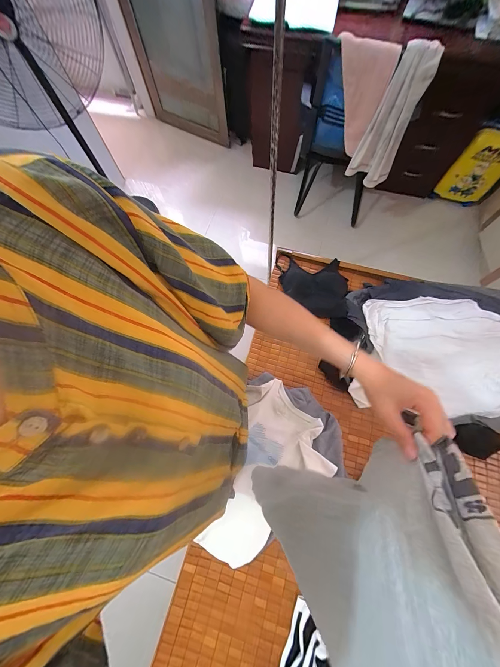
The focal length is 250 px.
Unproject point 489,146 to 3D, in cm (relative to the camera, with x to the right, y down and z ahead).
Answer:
(123.8, -96.3, 128.8)

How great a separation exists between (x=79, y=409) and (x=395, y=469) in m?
0.344

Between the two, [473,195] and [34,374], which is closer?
[34,374]

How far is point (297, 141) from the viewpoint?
142.2 centimetres

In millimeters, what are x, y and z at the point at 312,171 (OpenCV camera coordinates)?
(397, -1024, 1581)

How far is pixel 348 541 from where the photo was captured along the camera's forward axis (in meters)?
0.323

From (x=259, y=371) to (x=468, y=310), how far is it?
0.818m

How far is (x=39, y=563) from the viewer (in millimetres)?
144

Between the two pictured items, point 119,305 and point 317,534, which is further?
point 317,534

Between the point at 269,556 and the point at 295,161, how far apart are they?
201.5 centimetres

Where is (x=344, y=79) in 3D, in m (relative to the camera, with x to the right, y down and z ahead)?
(0.321, -0.869, 0.852)

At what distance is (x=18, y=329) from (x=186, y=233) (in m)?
0.212

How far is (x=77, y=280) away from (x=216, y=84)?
7.274 feet

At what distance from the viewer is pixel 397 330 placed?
3.278 ft

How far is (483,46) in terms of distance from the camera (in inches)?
39.68

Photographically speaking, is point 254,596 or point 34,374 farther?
point 254,596

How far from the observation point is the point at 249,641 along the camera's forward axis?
0.715m

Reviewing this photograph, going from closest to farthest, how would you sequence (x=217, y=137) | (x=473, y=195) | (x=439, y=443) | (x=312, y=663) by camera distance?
1. (x=439, y=443)
2. (x=312, y=663)
3. (x=473, y=195)
4. (x=217, y=137)

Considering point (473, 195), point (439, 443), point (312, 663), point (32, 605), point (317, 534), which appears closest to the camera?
point (32, 605)

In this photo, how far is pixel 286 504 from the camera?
49.0 cm

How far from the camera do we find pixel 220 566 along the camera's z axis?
0.769 meters

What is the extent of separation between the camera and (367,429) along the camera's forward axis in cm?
90.1

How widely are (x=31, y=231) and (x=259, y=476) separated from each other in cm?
68.3
